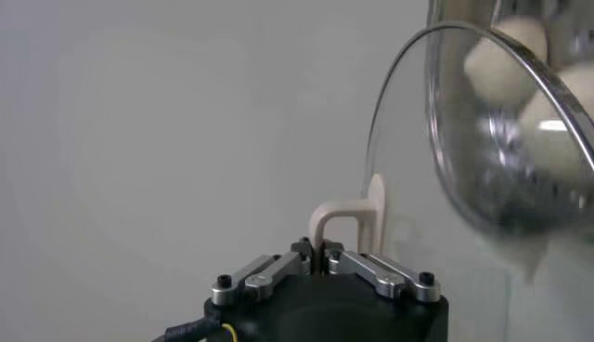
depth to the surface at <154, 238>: 24.9 in
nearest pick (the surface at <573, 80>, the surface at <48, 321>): The surface at <573, 80>
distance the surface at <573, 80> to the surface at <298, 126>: 16.2 in
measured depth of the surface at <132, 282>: 25.7 in
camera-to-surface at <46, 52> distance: 22.9 in
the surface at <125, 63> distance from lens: 22.9 in
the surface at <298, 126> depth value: 22.6 in
